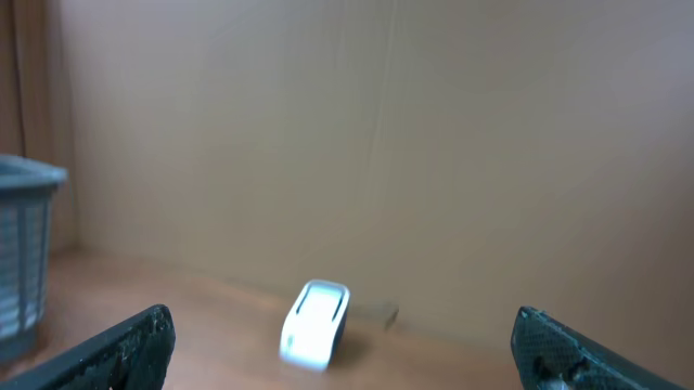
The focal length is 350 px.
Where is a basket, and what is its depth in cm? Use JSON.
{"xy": [33, 179], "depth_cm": 48.1}
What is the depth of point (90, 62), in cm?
88.4
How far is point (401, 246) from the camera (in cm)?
69.4
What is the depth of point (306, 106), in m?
0.71
